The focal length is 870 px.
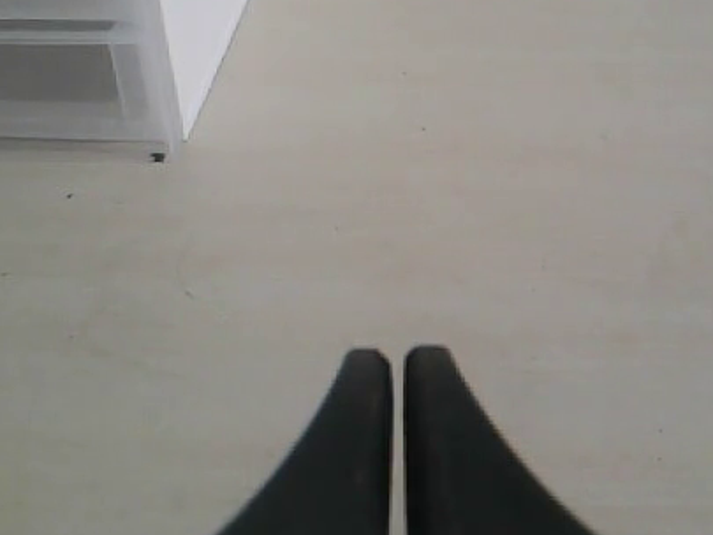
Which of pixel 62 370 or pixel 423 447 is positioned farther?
pixel 62 370

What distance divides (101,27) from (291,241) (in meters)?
0.15

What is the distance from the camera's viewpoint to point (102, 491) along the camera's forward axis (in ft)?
1.05

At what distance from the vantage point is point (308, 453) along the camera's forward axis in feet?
0.29

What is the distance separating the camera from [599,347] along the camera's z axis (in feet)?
1.18

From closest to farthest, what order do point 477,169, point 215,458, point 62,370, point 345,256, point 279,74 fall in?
point 215,458
point 62,370
point 345,256
point 477,169
point 279,74

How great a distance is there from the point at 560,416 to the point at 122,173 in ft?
0.87

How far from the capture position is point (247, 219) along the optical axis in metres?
0.43

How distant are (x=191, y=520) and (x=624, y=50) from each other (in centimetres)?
40.8

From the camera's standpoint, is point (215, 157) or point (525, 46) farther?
point (525, 46)

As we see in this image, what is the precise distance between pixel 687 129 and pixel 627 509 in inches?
10.18

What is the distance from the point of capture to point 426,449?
9.1cm

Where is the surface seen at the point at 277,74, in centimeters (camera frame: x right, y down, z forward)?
(-5.1, -12.3, 54.7)

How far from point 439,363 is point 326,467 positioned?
26 millimetres

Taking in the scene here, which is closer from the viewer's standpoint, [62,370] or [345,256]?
[62,370]

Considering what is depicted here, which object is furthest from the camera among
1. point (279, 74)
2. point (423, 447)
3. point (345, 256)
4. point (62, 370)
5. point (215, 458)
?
point (279, 74)

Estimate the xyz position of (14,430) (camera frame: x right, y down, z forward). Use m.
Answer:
(-0.127, 0.060, 0.343)

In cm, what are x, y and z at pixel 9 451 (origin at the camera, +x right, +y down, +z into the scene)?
(-12.6, 6.6, 33.6)

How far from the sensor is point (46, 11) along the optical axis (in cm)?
44.2

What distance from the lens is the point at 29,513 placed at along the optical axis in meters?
0.32

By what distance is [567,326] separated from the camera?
36.9cm

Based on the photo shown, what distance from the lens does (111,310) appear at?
389mm

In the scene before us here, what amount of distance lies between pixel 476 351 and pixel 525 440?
47 mm
